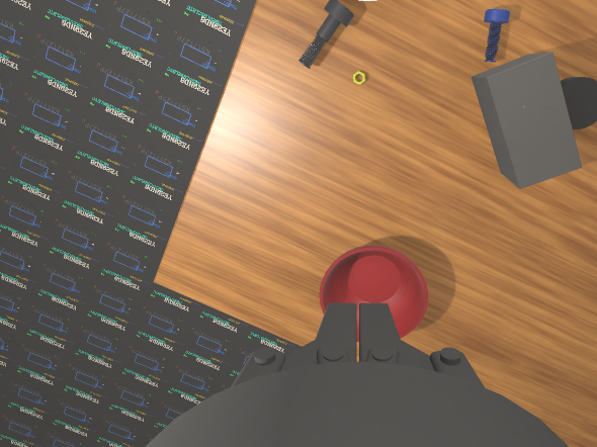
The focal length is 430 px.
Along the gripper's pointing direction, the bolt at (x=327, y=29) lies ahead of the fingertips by 250 mm.
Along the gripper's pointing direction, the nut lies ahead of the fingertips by 262 mm.
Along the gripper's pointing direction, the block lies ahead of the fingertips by 206 mm.
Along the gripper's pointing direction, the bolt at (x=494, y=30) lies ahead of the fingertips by 247 mm.
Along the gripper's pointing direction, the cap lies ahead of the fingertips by 242 mm.
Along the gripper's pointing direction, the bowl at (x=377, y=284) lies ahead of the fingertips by 268 mm.
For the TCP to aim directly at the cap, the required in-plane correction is 181 mm to the right and 58 mm up.
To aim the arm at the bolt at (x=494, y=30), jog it 106 mm to the right and 111 mm up.
